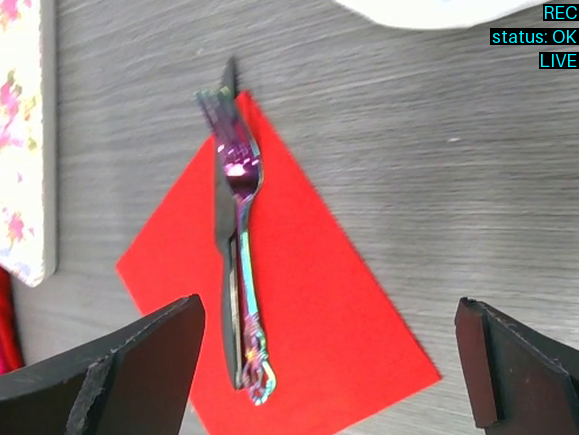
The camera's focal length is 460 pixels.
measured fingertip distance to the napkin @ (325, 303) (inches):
5
